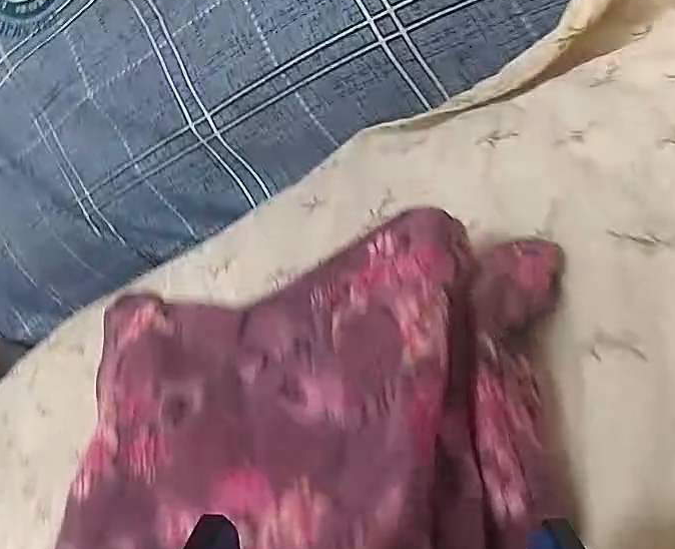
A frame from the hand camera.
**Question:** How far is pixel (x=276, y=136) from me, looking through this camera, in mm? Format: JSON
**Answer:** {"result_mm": 441}

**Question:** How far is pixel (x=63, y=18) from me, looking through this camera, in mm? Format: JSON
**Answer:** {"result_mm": 453}

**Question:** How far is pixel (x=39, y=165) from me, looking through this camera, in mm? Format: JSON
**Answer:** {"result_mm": 519}

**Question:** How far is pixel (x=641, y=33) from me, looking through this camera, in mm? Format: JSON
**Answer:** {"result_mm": 293}

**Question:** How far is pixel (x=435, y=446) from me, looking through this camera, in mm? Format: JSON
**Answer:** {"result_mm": 178}

